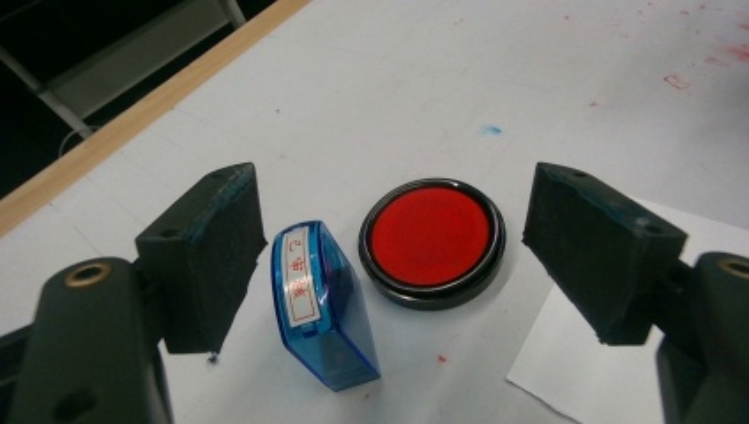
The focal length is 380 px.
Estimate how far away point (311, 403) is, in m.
0.159
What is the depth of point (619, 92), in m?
0.225
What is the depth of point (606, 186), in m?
0.091
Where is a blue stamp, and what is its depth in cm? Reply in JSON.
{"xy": [324, 304], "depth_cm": 12.3}
